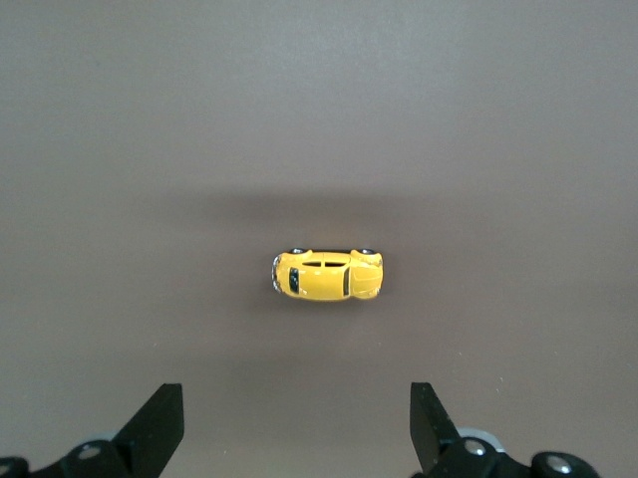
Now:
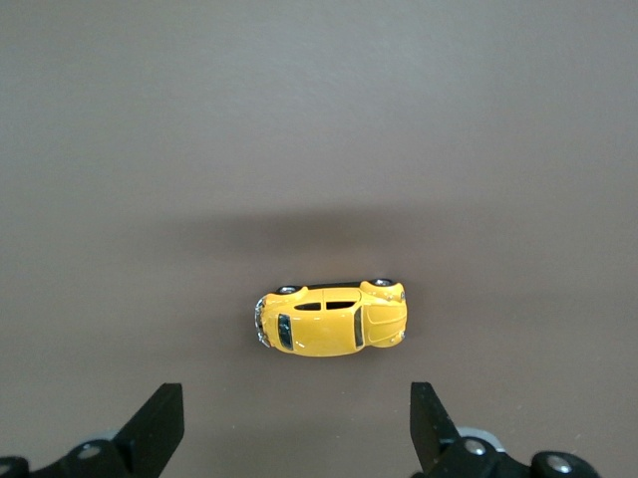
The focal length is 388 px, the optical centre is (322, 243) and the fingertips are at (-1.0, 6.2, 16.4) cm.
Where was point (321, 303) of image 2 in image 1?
[321, 262]
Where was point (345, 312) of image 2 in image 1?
[338, 270]
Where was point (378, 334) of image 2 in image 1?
[360, 288]
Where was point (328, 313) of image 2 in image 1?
[325, 269]
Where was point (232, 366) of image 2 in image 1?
[250, 304]
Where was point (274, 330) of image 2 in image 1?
[286, 279]
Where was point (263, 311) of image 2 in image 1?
[279, 265]
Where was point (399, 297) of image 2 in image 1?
[377, 263]
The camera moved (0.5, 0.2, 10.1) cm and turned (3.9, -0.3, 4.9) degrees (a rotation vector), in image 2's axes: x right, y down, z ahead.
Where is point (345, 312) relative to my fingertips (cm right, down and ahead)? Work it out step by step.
In image 1: (338, 270)
Lens distortion: small
Without the rotation = (338, 270) rotated by (-3.9, 0.3, -4.9) degrees = (344, 295)
Disparity in y = 295 − 312 = -17 px
Pixels from centre = 295 − 243 = 52 px
Depth = (focal length × move down − pixels from centre × move ahead) ÷ disparity = (388 × 0.2 − 52 × 10.1) ÷ (-17) = (77.6 − 525.2) ÷ (-17) = -447.6 ÷ (-17) = 26.3 cm
Right of the camera = (x − centre x) × depth ÷ focal length = (345 − 322) × 26.3 ÷ 388 = 1.6 cm
Down from the camera = (y − centre y) × depth ÷ focal length = (312 − 243) × 26.3 ÷ 388 = 4.7 cm
Offset = (right, down, depth) − fingertips = (1.6, 4.7, 26.3) − (-1.0, 6.2, 16.4) = (2.6, -1.5, 9.9) cm
Between the fingers? no
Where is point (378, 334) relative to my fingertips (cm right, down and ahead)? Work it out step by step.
In image 1: (360, 288)
Lens distortion: small
Without the rotation = (360, 288) rotated by (-3.9, 0.3, -4.9) degrees = (367, 311)
Disparity in y = 311 − 334 = -23 px
Pixels from centre = 311 − 243 = 68 px
Depth = (focal length × move down − pixels from centre × move ahead) ÷ disparity = (388 × 0.2 − 68 × 10.1) ÷ (-23) = (77.6 − 686.8) ÷ (-23) = -609.2 ÷ (-23) = 26.5 cm
Right of the camera = (x − centre x) × depth ÷ focal length = (378 − 322) × 26.5 ÷ 388 = 3.8 cm
Down from the camera = (y − centre y) × depth ÷ focal length = (334 − 243) × 26.5 ÷ 388 = 6.2 cm
Offset = (right, down, depth) − fingertips = (3.8, 6.2, 26.5) − (-1.0, 6.2, 16.4) = (4.8, 0.0, 10.1) cm
Between the fingers? no
